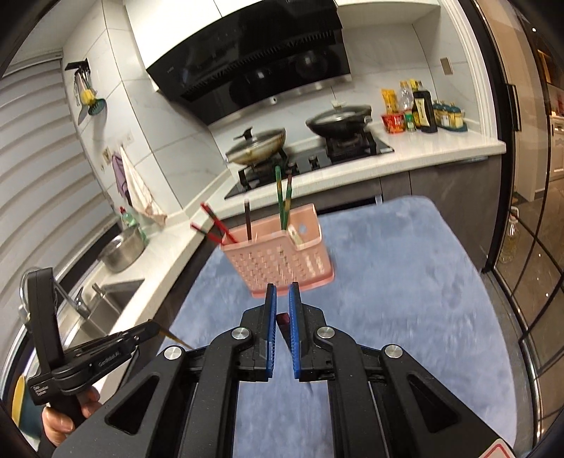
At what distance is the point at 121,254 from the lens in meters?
0.74

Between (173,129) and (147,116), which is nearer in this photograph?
(147,116)

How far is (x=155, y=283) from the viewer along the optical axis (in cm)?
55.8

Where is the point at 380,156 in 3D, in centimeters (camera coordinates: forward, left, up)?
(72.6, -36.4, 30.1)

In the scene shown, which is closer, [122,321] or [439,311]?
[439,311]

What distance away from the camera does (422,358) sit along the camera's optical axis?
8.95 inches

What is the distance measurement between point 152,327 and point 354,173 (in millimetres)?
715

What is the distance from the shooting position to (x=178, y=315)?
0.50 metres

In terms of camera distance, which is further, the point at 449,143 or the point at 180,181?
the point at 180,181

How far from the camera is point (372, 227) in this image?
50.5 centimetres

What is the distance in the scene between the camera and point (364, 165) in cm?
70.4

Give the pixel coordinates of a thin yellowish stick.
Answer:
(176, 339)

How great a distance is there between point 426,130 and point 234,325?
1125mm

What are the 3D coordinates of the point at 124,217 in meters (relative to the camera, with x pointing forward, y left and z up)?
(0.918, 0.824, 0.099)

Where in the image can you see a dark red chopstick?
[283,320]

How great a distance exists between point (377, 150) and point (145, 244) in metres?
1.14

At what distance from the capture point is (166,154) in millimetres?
846

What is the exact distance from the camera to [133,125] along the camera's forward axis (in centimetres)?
68.5

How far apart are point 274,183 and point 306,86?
609 mm
